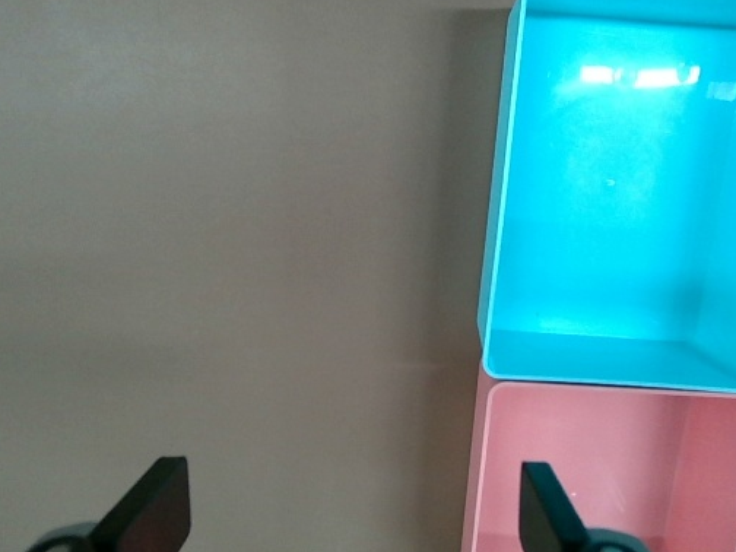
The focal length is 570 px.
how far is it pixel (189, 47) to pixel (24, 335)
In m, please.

0.33 m.

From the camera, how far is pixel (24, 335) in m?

0.58 m.

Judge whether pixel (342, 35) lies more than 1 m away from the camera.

No.

